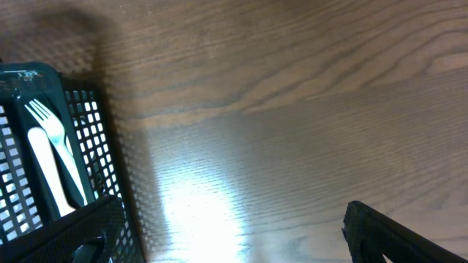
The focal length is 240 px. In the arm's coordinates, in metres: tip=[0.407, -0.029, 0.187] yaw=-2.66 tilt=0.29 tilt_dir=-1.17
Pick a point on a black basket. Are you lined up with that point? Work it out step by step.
Black basket: pixel (31, 81)
Going straight down, the gripper lands at: (228, 135)
Gap right in the image ≈ -0.196 m
Gap up in the image ≈ 0.061 m
Image right, in the arm's axes = (cos(yaw), sin(yaw)) = (cos(-2.66), sin(-2.66)) = (-0.886, -0.463)
Image up, in the arm's axes = (-sin(yaw), cos(yaw)) = (0.463, -0.886)
Move = gap right × image right + gap up × image up = -0.196 × (-0.886, -0.463) + 0.061 × (0.463, -0.886) = (0.202, 0.037) m
Target = tip + move = (0.407, -0.029) + (0.202, 0.037) = (0.609, 0.008) m
Distance to move = √(0.202² + 0.037²) = 0.205 m
Lined up (within 0.02 m)? 0.205 ≥ 0.02, so no
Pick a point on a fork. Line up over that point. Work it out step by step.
Fork: pixel (44, 116)
Going straight down, the gripper lands at: (228, 135)
Gap right in the image ≈ -0.216 m
Gap up in the image ≈ 0.023 m
Image right, in the arm's axes = (cos(yaw), sin(yaw)) = (cos(-2.66), sin(-2.66)) = (-0.886, -0.463)
Image up, in the arm's axes = (-sin(yaw), cos(yaw)) = (0.463, -0.886)
Move = gap right × image right + gap up × image up = -0.216 × (-0.886, -0.463) + 0.023 × (0.463, -0.886) = (0.202, 0.080) m
Target = tip + move = (0.407, -0.029) + (0.202, 0.080) = (0.609, 0.051) m
Distance to move = √(0.202² + 0.080²) = 0.217 m
Lined up already (within 0.02 m)? 0.217 ≥ 0.02, so no
